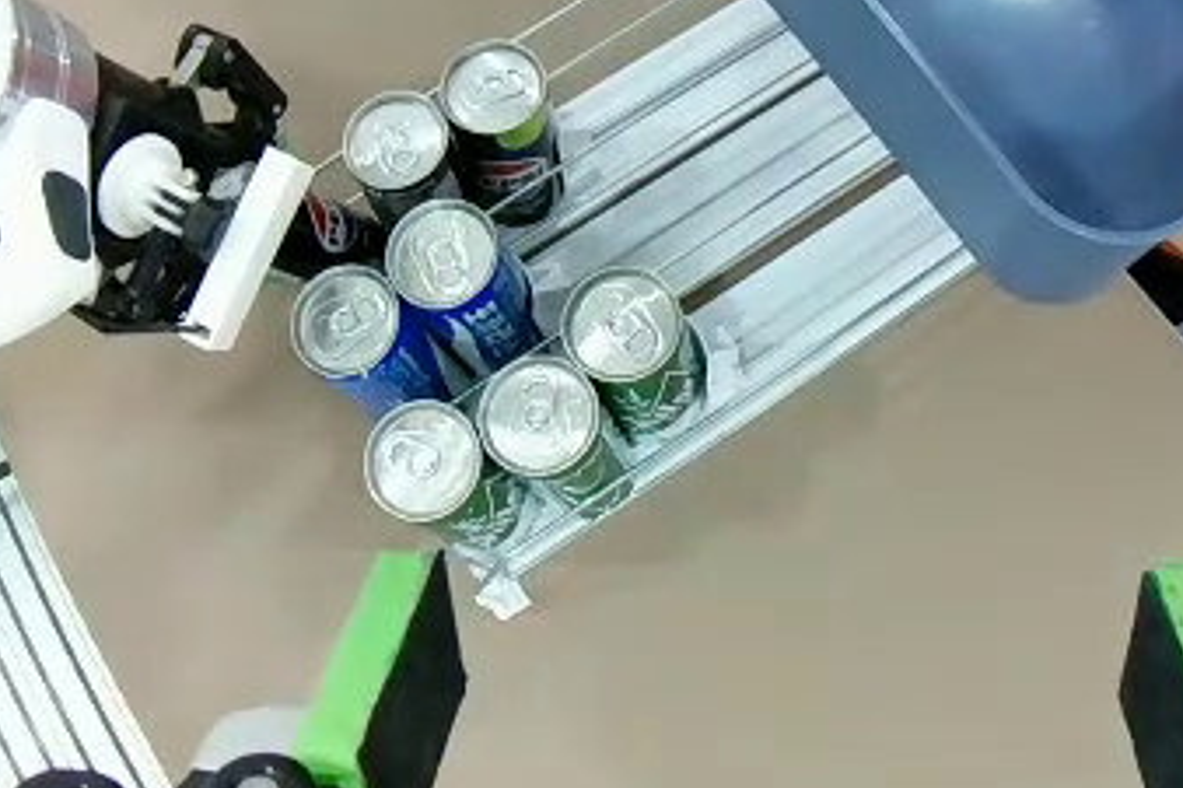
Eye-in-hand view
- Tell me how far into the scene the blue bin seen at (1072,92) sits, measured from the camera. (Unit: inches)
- It's roughly 19.3 inches from the lens.
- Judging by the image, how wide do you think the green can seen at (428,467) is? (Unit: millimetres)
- Approximately 48 millimetres.
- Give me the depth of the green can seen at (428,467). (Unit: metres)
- About 0.511 metres.
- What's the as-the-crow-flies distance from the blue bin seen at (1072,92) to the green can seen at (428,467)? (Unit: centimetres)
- approx 30.7 centimetres
